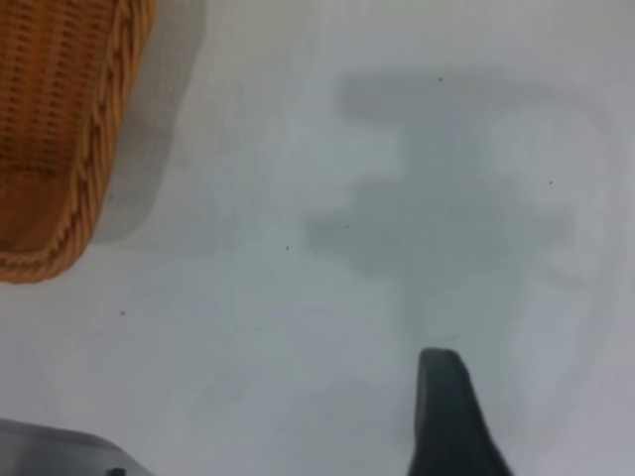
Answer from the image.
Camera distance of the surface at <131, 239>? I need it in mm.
364
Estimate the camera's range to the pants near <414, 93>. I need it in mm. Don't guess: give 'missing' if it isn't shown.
missing
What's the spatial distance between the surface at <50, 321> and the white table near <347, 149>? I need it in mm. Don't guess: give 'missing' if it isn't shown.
211
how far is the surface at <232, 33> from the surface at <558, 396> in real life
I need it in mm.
298
